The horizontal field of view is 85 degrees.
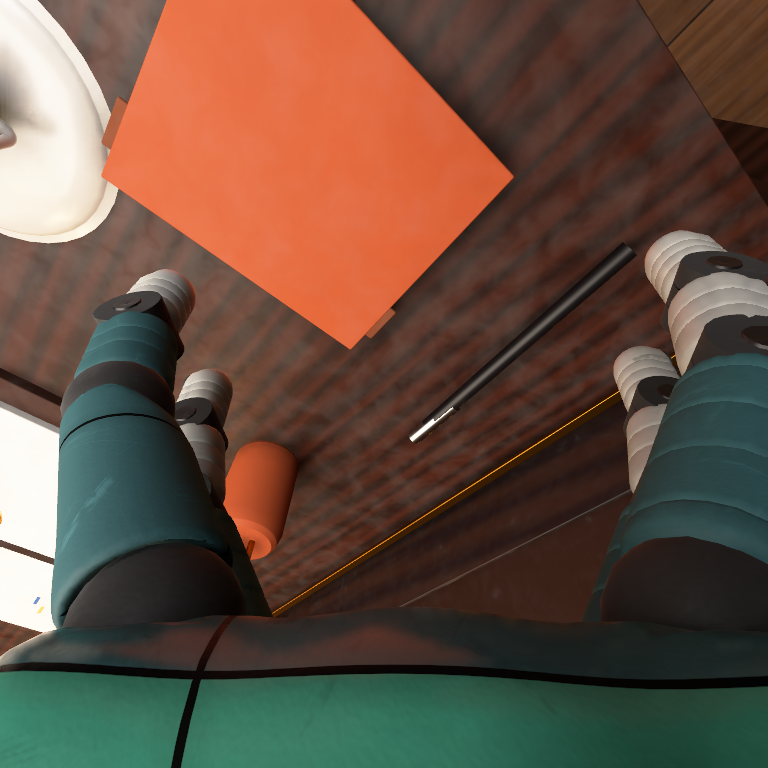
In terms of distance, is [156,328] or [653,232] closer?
[156,328]

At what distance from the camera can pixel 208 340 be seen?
1.896ft

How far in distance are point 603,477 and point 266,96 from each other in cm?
58.5

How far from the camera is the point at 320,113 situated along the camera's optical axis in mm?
387

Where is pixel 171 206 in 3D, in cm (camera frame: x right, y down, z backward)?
(-22.4, -18.7, -44.1)

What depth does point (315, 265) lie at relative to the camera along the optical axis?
0.476 meters

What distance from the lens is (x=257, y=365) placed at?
0.601 metres

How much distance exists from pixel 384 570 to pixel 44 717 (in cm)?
86.8

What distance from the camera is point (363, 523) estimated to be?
0.827m

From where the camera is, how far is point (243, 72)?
0.370 metres

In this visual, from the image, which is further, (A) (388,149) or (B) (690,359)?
(A) (388,149)

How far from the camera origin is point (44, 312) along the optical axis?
0.560m

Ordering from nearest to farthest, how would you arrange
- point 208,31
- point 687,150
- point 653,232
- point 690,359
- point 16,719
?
point 16,719, point 690,359, point 208,31, point 687,150, point 653,232

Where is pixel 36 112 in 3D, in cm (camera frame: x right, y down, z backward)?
(-33.5, -26.2, -40.4)

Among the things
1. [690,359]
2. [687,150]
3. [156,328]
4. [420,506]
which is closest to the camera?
[690,359]

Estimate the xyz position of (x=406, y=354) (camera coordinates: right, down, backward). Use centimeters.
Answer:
(3.1, -4.1, -58.0)

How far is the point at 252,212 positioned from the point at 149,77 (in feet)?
0.443

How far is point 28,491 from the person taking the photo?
2.490 feet

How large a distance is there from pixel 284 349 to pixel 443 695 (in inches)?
22.67

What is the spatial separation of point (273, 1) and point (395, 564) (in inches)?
32.17

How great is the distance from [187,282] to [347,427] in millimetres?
552

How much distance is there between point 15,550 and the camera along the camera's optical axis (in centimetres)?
88.7
